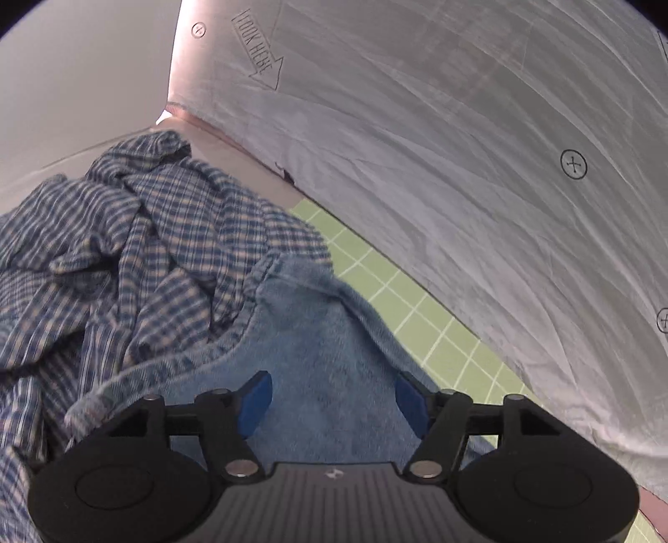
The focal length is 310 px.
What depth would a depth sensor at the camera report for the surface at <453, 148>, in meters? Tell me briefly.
Depth: 0.286 metres.
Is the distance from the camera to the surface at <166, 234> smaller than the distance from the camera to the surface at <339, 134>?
Yes.
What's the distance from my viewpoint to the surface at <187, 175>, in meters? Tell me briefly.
Roughly 0.233 metres.
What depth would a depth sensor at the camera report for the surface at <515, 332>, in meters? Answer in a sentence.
It's roughly 0.311 metres from the lens.
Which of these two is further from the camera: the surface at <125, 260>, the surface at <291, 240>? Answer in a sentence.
I think the surface at <291, 240>.
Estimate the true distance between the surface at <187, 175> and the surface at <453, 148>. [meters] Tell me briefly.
Approximately 0.266 metres.
